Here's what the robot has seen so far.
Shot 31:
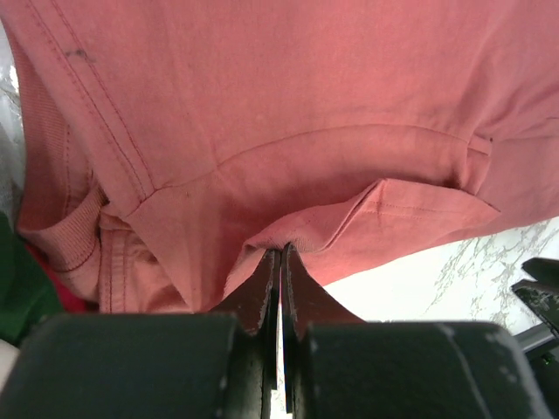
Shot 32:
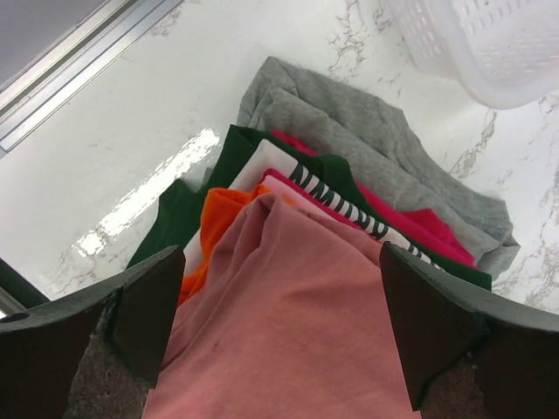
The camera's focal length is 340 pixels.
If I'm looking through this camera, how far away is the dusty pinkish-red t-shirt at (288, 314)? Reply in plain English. It's about 16.7 cm away.
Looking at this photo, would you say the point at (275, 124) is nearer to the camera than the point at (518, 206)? yes
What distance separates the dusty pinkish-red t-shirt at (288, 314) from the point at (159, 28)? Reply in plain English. roughly 23.7 cm
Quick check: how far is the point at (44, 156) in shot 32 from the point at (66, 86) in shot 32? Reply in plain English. About 5.8 cm.
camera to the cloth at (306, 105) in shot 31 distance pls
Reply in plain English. The cloth at (306, 105) in shot 31 sits about 16.7 cm away.
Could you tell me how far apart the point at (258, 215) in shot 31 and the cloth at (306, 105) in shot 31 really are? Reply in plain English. I'd say 6.0 cm.
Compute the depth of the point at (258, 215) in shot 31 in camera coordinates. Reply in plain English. Estimated at 17.7 cm.
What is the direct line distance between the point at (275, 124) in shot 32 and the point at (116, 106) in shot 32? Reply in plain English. Straight line: 12.7 cm.
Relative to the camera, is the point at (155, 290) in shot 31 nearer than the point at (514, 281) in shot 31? yes
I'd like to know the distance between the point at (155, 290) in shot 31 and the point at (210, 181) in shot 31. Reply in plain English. Around 6.1 cm, point to point.
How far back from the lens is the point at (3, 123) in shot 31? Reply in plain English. About 12.7 cm from the camera.
